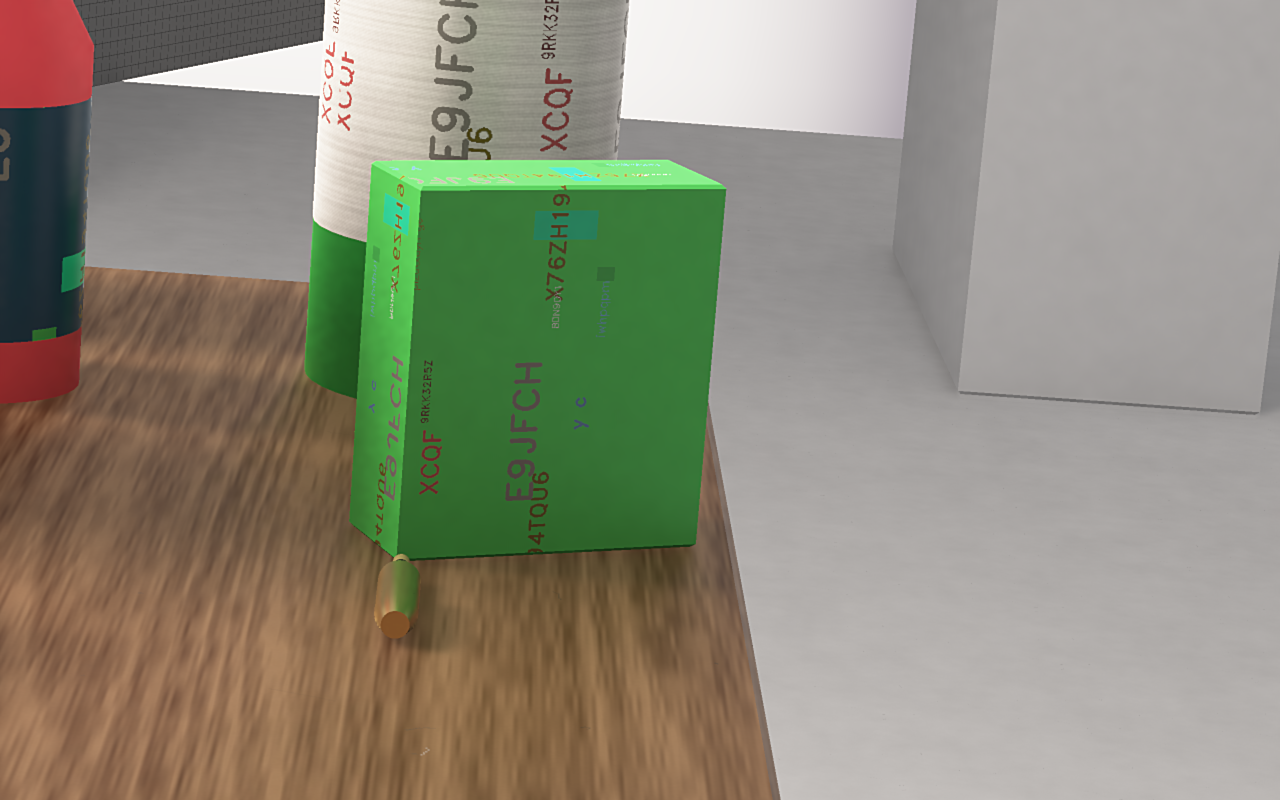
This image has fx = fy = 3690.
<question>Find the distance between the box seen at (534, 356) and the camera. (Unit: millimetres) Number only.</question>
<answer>787</answer>
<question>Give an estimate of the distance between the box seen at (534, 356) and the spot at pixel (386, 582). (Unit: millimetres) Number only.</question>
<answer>70</answer>
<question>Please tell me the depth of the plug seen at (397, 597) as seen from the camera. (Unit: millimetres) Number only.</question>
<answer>732</answer>
